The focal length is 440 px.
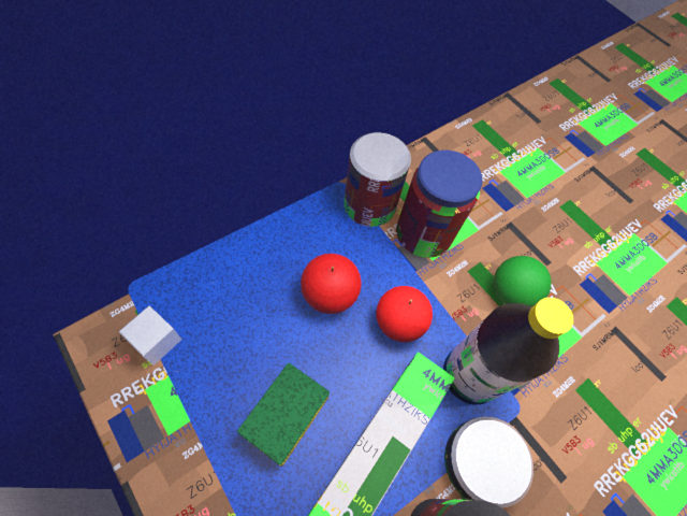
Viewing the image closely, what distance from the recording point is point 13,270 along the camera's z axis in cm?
147.1

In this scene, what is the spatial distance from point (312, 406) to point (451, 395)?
164mm

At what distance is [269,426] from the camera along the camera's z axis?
45.2 centimetres

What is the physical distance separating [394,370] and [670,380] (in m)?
0.339

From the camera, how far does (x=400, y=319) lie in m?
0.490

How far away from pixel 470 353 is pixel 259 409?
0.223 m

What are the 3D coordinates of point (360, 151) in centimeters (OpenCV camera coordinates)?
(2.0, -12.8, 52.9)

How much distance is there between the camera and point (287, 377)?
0.476 metres

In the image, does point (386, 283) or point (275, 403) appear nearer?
point (275, 403)

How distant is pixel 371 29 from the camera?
7.188 feet

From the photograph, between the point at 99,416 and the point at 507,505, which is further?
the point at 99,416

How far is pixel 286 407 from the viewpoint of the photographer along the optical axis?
1.513 ft

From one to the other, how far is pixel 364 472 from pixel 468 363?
0.147 m

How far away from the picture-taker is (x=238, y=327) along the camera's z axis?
0.530 metres

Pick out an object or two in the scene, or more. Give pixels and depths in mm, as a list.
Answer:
- can (488, 461): 448 mm
- bottle (508, 349): 381 mm
- ball (522, 281): 518 mm
- block (150, 335): 477 mm

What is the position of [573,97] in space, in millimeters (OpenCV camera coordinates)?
(397, -277, 764)

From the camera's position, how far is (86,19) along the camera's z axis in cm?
207.2

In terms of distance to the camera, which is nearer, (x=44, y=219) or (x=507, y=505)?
(x=507, y=505)
